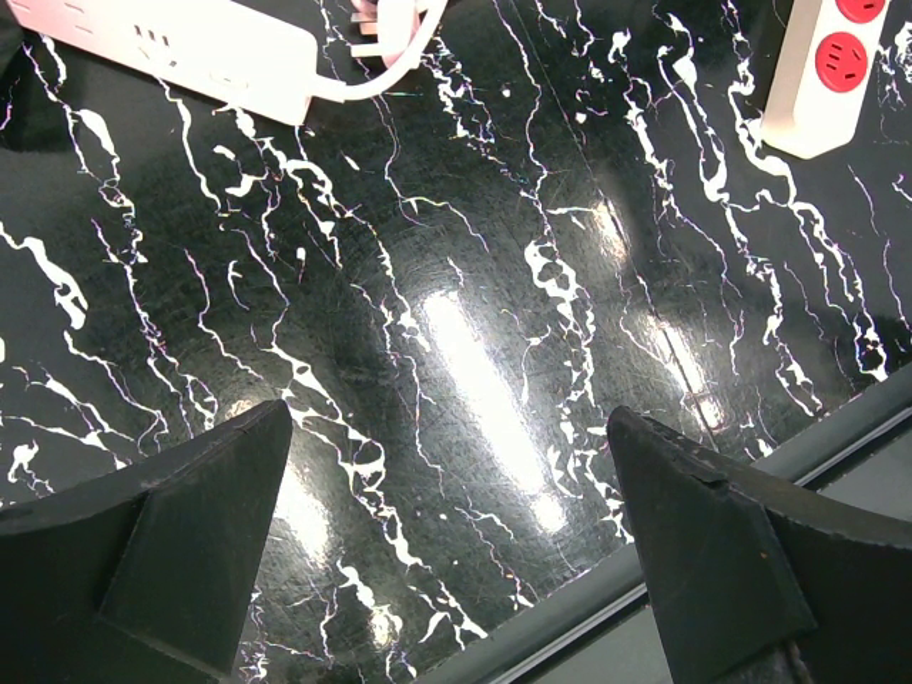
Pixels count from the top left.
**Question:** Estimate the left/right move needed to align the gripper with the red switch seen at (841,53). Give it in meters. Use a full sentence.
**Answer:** Compared with the fingertips, the red switch seen at (841,53) sits off to the side by 0.236 m to the right.

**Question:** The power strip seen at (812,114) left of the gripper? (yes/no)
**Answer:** no

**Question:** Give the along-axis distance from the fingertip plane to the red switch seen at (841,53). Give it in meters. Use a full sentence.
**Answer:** Depth-wise, along the approach, the red switch seen at (841,53) lies in front of the fingers by 0.277 m.

